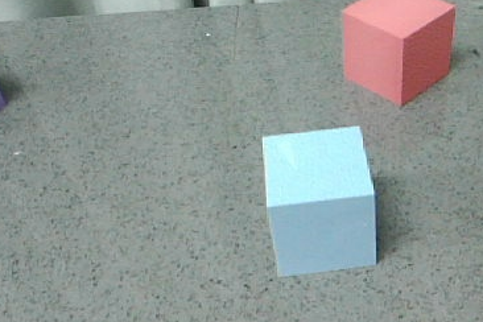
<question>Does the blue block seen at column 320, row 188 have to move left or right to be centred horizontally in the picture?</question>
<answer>Left</answer>
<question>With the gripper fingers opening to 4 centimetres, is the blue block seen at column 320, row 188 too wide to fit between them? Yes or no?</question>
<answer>Yes</answer>
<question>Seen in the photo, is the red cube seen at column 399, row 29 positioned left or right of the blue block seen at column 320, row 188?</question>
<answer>Right</answer>
